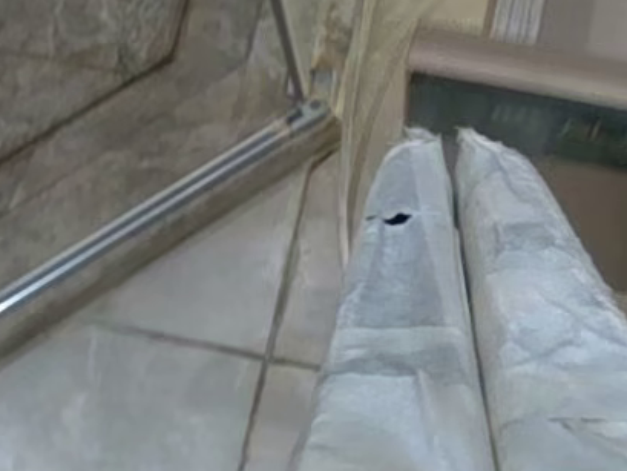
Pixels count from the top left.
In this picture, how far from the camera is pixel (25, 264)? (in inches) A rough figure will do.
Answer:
approximately 27 inches
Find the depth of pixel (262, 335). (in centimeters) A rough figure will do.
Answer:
approximately 71 centimeters
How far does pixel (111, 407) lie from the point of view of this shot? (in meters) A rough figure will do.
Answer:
approximately 0.70 meters
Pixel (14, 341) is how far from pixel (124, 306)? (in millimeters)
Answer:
approximately 78 millimeters
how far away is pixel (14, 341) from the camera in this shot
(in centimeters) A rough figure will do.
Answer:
approximately 71 centimeters
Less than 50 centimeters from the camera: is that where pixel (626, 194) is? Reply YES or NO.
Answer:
YES
